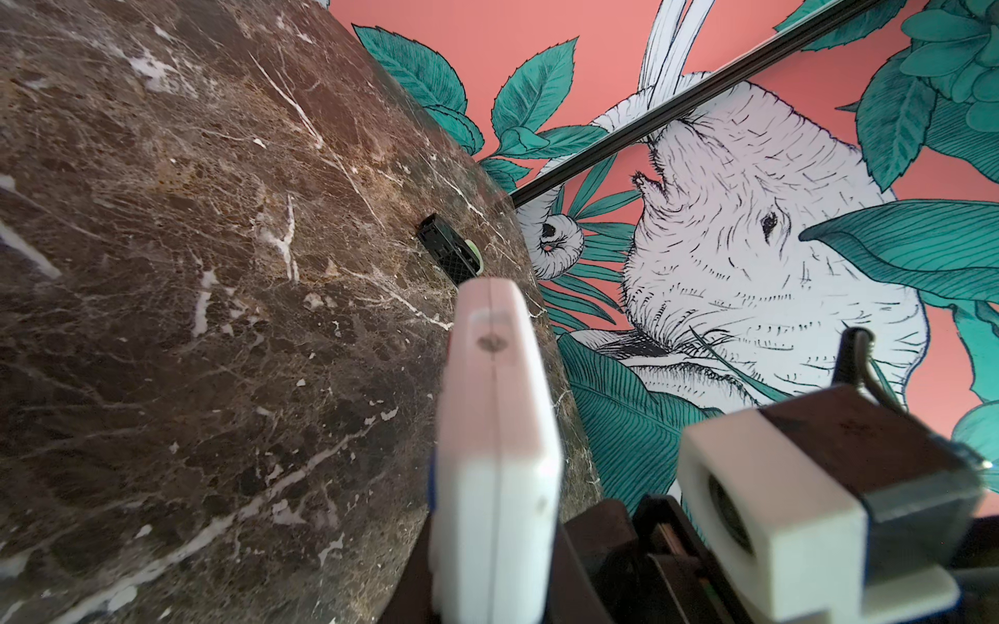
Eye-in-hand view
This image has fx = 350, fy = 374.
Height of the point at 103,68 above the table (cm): 0.0
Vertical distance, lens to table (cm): 21.2
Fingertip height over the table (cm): 15.6
